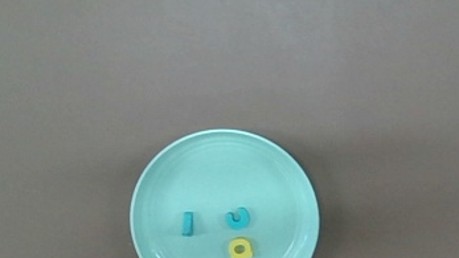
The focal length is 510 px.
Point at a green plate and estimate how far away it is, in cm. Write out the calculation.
Location: (218, 171)
Opposite edges: (130, 220), (319, 220)
Apparent size = 319 - 130 = 189 px
True size ≈ 19.8 cm
Depth = focal length · true size / apparent size = 510 · 19.8 / 189 = 53.4 cm
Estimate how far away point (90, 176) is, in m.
0.552
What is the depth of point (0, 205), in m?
0.557
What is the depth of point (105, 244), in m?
0.565
